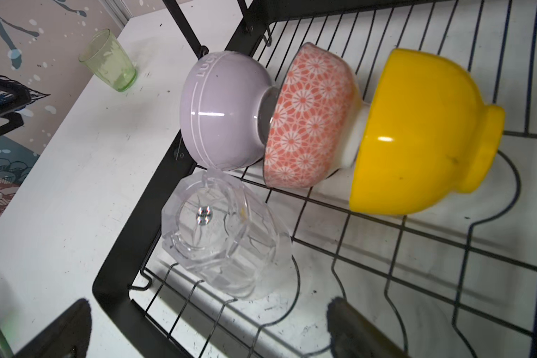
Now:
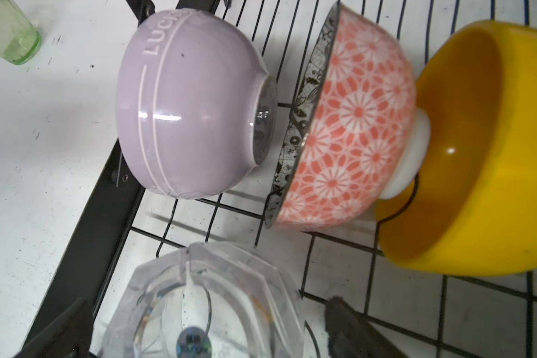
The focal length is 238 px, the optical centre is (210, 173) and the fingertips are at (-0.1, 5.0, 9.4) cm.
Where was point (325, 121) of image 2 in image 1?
[283, 105]
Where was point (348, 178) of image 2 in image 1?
[299, 138]
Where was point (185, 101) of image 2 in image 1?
[218, 103]
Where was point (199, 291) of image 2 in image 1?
[209, 189]
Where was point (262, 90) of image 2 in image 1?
[264, 96]
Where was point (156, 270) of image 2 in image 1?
[189, 182]
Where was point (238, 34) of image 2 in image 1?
[257, 63]
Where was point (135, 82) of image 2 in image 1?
[190, 92]
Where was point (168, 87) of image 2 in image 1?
[208, 95]
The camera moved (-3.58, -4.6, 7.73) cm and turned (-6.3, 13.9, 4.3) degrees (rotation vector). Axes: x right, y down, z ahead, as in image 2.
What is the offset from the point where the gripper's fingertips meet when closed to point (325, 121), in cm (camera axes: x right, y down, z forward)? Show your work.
In image 1: (283, 105)
Lens distortion: small
With the camera's turn undone = (283, 105) rotated by (6.3, -13.9, -4.3) degrees = (219, 76)
Shift in x = 219 - 325 = -106 px
Pixels from centre = 219 - 210 = 9 px
Depth = (focal length × move right - pixels from centre × move ahead) / shift = (238 × (-3.58) - 9 × 7.73) / (-106) = (-852.04 - 69.57) / (-106) = -921.61 / (-106) = 8.7 cm
Right of the camera = (x - centre x) × depth / focal length = (325 - 210) × 8.7 / 238 = 4.2 cm
Down from the camera = (y - centre y) × depth / focal length = (121 - 173) × 8.7 / 238 = -1.9 cm
Offset = (right, down, depth) - fingertips = (4.2, -1.9, 8.7) - (-0.1, 5.0, 9.4) = (4.3, -6.9, -0.7) cm
Between the fingers? no
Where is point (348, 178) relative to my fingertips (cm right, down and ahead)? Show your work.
In image 1: (299, 138)
Lens distortion: small
With the camera's turn undone = (299, 138) rotated by (6.3, -13.9, -4.3) degrees = (235, 109)
Shift in x = 235 - 348 = -113 px
Pixels from centre = 235 - 210 = 25 px
Depth = (focal length × move right - pixels from centre × move ahead) / shift = (238 × (-3.58) - 25 × 7.73) / (-113) = (-852.04 - 193.25) / (-113) = -1045.29 / (-113) = 9.3 cm
Right of the camera = (x - centre x) × depth / focal length = (348 - 210) × 9.3 / 238 = 5.4 cm
Down from the camera = (y - centre y) × depth / focal length = (178 - 173) × 9.3 / 238 = 0.2 cm
Offset = (right, down, depth) - fingertips = (5.4, 0.2, 9.3) - (-0.1, 5.0, 9.4) = (5.5, -4.8, -0.1) cm
Between the fingers? no
